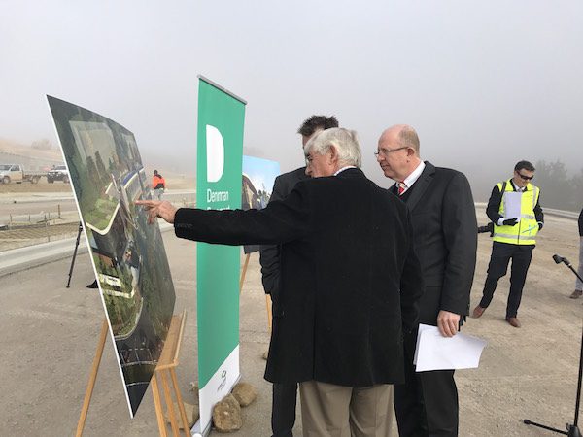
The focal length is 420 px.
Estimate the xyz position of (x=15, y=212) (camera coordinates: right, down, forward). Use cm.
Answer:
(-867, -20, 1307)

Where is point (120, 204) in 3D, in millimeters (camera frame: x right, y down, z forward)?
(-711, -59, 1737)

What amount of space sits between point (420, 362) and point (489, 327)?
3279mm

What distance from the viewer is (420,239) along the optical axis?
2.29m

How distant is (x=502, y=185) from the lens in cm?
514

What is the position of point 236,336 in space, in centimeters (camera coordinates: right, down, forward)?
(-42, 91, 322)

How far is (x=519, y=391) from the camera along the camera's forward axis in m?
3.43

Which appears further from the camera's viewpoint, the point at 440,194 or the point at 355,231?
the point at 440,194

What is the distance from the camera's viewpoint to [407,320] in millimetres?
1952

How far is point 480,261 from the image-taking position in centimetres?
907

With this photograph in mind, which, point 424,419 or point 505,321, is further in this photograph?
point 505,321

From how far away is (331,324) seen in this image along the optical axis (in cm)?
158

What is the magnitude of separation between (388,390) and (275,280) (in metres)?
0.94

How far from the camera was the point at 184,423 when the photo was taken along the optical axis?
238cm

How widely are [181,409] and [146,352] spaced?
829 mm

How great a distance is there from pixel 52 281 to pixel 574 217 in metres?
22.0

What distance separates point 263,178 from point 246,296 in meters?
2.05

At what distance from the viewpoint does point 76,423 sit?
2832mm

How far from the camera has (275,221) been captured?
4.92ft

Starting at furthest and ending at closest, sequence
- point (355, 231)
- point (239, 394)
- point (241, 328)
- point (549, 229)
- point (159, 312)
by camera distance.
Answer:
point (549, 229) > point (241, 328) > point (239, 394) > point (159, 312) > point (355, 231)

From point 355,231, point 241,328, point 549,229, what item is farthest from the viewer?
point 549,229

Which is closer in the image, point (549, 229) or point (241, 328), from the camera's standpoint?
point (241, 328)

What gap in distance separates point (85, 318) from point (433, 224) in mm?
4343
